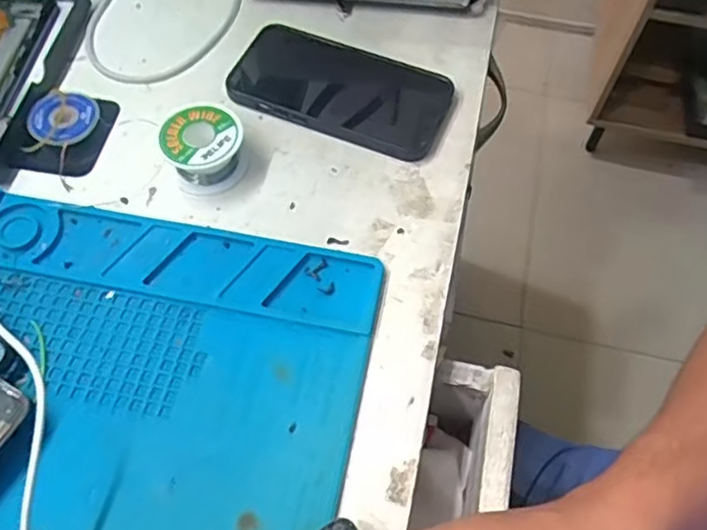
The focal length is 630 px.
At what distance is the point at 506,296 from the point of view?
117.3 centimetres

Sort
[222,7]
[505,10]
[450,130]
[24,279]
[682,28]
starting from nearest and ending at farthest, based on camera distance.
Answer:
[24,279] → [450,130] → [222,7] → [682,28] → [505,10]

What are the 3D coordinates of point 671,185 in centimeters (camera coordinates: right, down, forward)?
(67.2, -16.8, 133.0)

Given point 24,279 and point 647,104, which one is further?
point 647,104

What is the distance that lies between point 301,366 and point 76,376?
122 mm

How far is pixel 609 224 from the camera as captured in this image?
1334 mm

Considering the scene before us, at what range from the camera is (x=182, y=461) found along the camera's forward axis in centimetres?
31.8

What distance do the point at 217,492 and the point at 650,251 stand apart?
121.5 cm

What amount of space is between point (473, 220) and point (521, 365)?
0.361 meters

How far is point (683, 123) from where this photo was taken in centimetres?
123.2

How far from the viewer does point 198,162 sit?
0.389 meters

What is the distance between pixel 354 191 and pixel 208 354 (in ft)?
0.452

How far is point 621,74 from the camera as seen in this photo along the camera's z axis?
122.9cm

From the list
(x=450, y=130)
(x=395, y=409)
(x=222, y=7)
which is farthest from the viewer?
(x=222, y=7)

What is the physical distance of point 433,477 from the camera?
1.259ft

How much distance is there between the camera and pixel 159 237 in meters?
0.382

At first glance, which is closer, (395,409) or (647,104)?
(395,409)

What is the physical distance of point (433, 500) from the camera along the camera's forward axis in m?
0.375

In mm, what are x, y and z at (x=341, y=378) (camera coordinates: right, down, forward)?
(-6, 61, 338)

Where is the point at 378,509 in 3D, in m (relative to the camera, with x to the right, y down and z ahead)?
(0.012, 0.121, 0.311)

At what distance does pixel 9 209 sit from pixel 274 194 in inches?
6.45

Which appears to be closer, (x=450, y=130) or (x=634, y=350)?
(x=450, y=130)
